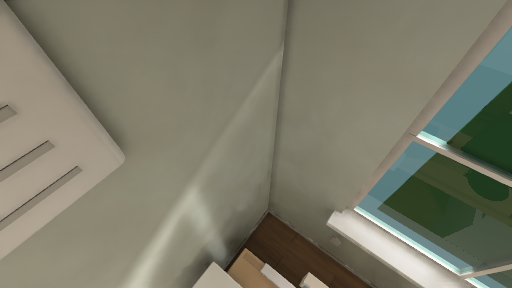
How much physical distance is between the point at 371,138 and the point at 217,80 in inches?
26.72

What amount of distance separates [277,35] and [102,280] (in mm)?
1029

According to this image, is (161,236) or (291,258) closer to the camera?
(161,236)

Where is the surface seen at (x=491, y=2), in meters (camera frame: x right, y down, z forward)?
(0.530, -0.318, 0.550)

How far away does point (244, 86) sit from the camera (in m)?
0.899

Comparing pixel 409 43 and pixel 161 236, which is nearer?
pixel 409 43

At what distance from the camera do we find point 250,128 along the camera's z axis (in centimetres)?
112.7

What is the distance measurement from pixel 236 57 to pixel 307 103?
46.4 centimetres

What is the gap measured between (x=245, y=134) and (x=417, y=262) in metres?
1.255

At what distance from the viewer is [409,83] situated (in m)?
0.777

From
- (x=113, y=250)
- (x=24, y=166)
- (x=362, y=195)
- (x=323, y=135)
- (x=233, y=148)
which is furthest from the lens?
(x=362, y=195)

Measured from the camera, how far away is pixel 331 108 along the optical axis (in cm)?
104.8

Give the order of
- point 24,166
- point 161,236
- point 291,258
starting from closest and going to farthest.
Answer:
point 24,166 < point 161,236 < point 291,258

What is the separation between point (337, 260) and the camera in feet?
7.012

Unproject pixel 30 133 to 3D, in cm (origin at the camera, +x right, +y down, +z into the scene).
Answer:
(-34.3, -1.6, 37.2)

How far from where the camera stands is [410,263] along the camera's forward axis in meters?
1.407

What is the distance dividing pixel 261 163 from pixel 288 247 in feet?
3.683

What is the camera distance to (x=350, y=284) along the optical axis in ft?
6.760

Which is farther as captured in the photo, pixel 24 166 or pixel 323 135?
pixel 323 135

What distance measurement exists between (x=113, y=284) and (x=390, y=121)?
1154 millimetres

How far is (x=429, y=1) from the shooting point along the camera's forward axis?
616mm

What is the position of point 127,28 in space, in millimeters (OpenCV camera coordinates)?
(-240, -216, 457)

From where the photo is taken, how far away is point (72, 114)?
408 mm
